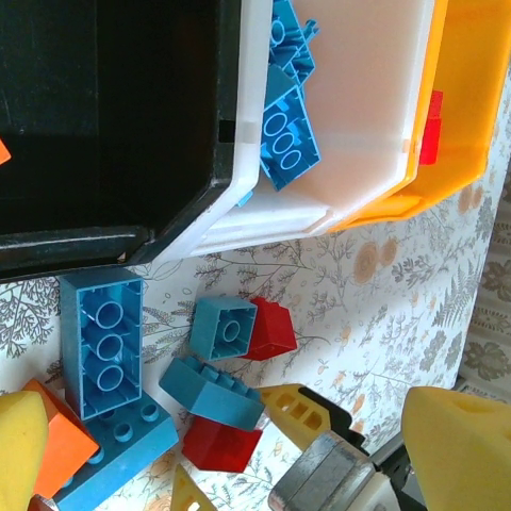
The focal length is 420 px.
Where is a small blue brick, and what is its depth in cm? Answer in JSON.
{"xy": [211, 394], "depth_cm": 22.9}
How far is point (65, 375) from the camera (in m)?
0.194
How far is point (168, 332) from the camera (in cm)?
23.8
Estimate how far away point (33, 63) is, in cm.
15.8
